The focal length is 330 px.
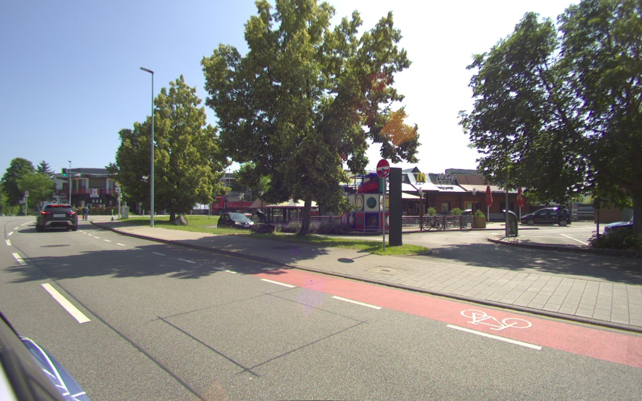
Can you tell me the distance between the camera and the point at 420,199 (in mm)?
23246

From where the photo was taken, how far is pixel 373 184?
22594 mm

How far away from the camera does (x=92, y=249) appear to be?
11915 mm

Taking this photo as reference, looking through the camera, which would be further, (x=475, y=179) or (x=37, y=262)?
(x=475, y=179)

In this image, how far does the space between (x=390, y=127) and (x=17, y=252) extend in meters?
14.5

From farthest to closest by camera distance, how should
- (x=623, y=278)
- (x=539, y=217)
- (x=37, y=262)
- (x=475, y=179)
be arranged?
1. (x=475, y=179)
2. (x=539, y=217)
3. (x=37, y=262)
4. (x=623, y=278)

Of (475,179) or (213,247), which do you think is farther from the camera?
(475,179)

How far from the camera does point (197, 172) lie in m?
26.5

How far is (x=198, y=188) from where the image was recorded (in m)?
26.9

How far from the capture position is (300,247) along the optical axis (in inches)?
458

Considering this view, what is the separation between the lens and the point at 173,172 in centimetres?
2682

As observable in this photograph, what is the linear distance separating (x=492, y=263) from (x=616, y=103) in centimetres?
975

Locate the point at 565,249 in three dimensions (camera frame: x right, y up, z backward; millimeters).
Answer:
(10378, -2042, -13871)

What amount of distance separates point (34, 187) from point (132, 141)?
52605mm

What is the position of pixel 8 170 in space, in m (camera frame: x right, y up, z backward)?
(-64.76, 5.93, -70.34)

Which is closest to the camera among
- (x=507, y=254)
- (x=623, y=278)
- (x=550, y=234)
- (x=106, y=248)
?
(x=623, y=278)

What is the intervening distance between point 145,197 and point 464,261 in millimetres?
26942

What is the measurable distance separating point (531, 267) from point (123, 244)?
14.4 m

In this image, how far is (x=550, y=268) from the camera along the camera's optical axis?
8.23 metres

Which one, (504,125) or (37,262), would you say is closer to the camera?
(37,262)

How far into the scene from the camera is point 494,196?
131 ft

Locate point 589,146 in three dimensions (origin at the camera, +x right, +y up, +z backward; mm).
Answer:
(11505, 2148, -14026)

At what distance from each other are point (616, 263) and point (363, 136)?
919cm
